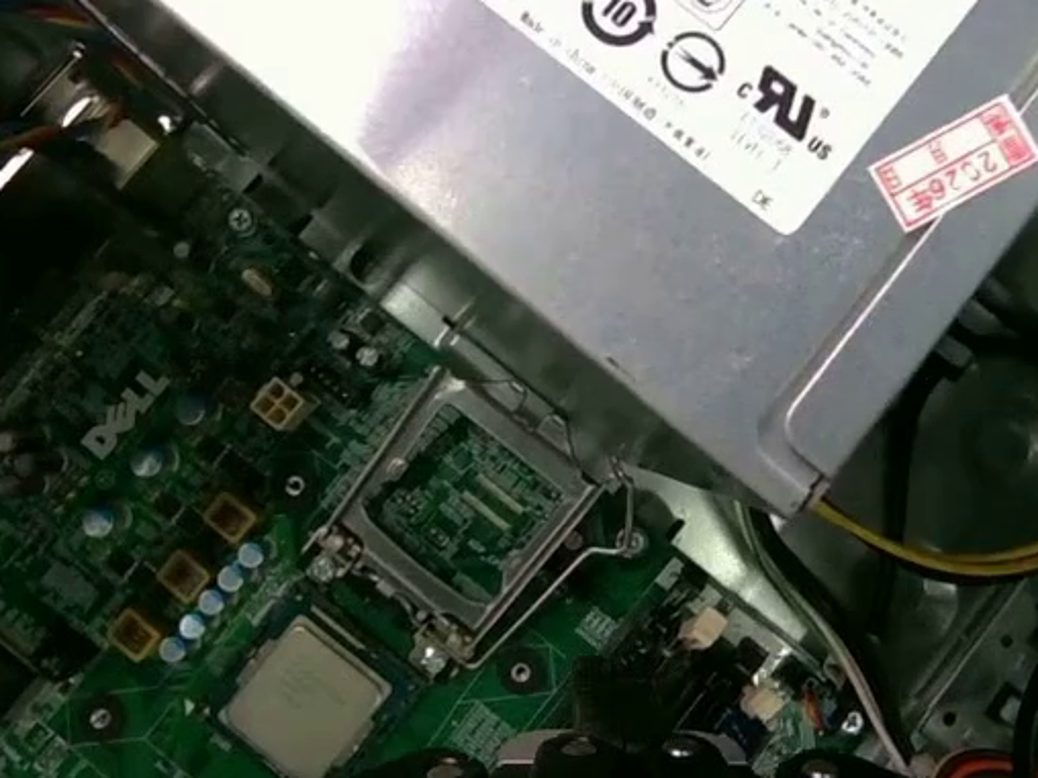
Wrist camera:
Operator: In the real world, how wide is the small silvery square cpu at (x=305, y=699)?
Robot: about 3.3 centimetres
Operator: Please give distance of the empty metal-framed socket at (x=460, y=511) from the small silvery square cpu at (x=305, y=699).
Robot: about 5.9 centimetres
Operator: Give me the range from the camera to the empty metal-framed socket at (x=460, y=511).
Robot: about 20.9 centimetres
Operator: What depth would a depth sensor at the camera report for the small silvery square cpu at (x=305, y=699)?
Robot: about 19.8 centimetres
